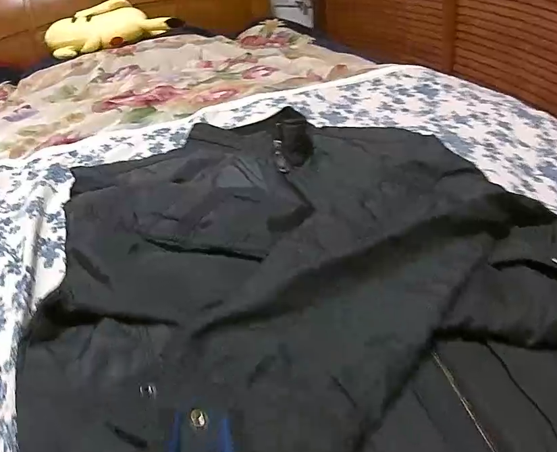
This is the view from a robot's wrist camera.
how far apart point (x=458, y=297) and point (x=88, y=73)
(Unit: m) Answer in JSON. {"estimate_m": 1.288}
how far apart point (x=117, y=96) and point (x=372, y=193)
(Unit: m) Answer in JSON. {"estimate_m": 0.756}
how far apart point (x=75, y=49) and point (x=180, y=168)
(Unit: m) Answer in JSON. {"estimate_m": 1.206}
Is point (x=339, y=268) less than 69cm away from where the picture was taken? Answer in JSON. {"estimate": true}
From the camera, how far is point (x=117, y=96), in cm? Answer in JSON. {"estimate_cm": 94.8}
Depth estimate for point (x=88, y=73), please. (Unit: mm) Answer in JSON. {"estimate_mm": 1198}
